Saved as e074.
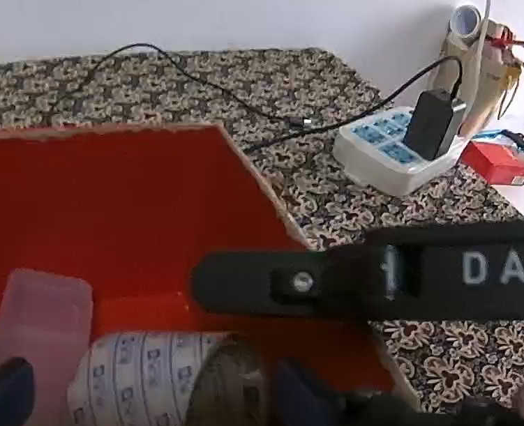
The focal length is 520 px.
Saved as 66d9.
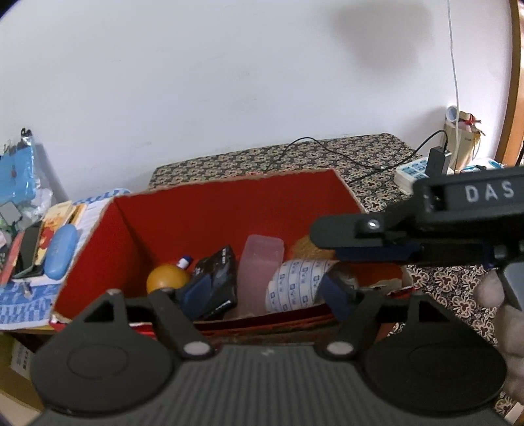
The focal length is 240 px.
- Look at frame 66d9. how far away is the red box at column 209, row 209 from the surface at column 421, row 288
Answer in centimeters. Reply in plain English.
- Going straight from the surface at column 421, row 288 to the red box at column 209, row 209 covers 30.2 cm.
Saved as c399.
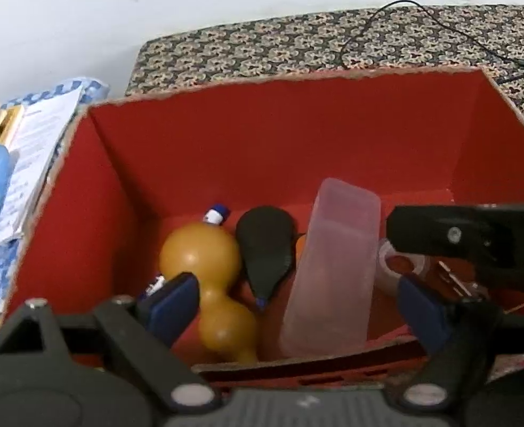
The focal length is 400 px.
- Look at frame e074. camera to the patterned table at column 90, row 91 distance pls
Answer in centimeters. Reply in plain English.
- From the lens, the patterned table at column 90, row 91 is about 54.3 cm away.
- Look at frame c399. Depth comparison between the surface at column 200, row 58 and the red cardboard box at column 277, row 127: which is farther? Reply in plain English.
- Given the surface at column 200, row 58 and the red cardboard box at column 277, row 127, the farther one from the lens is the surface at column 200, row 58.
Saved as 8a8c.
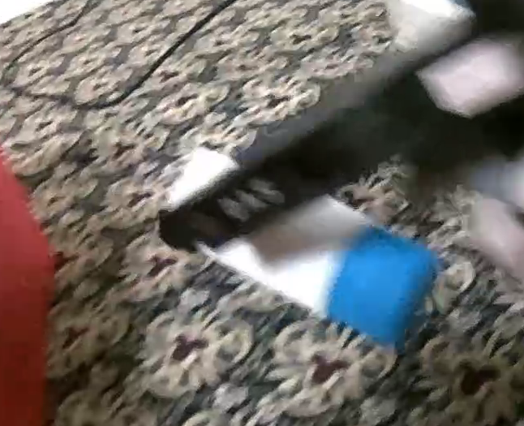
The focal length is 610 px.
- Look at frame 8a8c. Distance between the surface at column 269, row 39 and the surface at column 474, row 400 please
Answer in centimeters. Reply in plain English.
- The direct distance between the surface at column 269, row 39 and the surface at column 474, row 400 works out to 28.8 cm.
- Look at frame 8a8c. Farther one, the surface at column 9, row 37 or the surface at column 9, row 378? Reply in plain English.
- Of the surface at column 9, row 37 and the surface at column 9, row 378, the more remote from the camera is the surface at column 9, row 37.
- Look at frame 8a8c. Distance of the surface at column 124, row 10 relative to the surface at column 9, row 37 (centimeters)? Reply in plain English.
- The distance separating the surface at column 9, row 37 and the surface at column 124, row 10 is roughly 12.6 cm.
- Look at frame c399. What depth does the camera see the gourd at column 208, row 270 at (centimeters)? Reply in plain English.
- Relative to the camera, the gourd at column 208, row 270 sits at a depth of 25.6 cm.
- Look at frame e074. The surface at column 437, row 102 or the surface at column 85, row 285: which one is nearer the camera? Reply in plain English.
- For the surface at column 437, row 102 versus the surface at column 85, row 285, closer to the camera is the surface at column 85, row 285.
